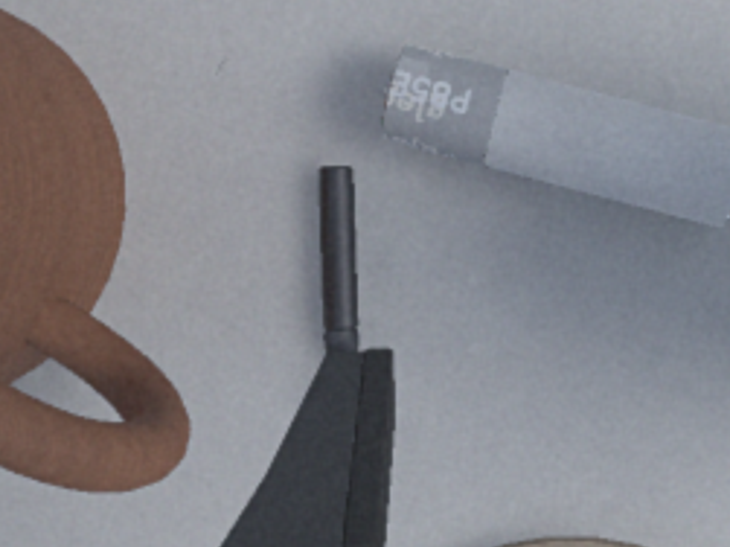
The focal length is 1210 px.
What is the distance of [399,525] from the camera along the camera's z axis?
235mm

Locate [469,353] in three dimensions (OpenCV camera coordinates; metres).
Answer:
(0.020, 0.015, 0.232)

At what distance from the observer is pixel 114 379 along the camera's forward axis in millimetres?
211

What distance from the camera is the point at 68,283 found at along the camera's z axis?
22.0cm

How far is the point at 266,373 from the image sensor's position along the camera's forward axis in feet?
0.778

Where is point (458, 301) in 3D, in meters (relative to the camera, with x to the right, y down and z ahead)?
(0.018, 0.005, 0.232)

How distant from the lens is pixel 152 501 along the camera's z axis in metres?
0.241

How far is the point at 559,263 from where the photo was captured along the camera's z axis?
22.9cm

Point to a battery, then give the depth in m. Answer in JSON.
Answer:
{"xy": [565, 135], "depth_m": 0.210}

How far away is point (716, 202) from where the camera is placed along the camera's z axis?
209 millimetres

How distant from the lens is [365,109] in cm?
23.3
